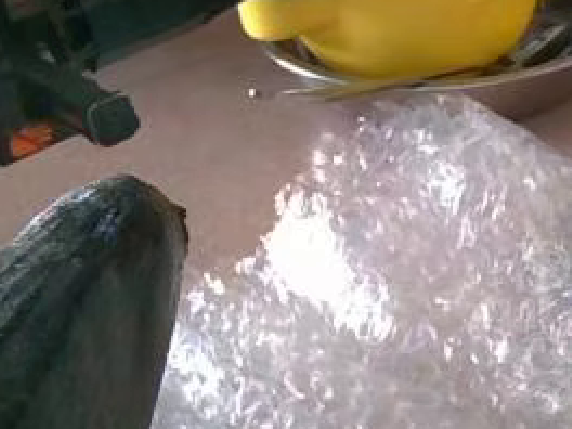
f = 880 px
how far is it the point at (113, 254) to the point at (354, 339)
[centimetres] No need to be exact.
Answer:
13
Looking at this photo, is the point at (243, 291) or the point at (113, 254) farther from where the picture was taken?
Answer:
point at (243, 291)
Could you estimate how far the point at (213, 404) is from the camera, in centimetres? No need to be exact.
Answer:
21
How far away from the viewer does the point at (482, 148) sit, in centimetres? No need to be exact.
Answer:
23
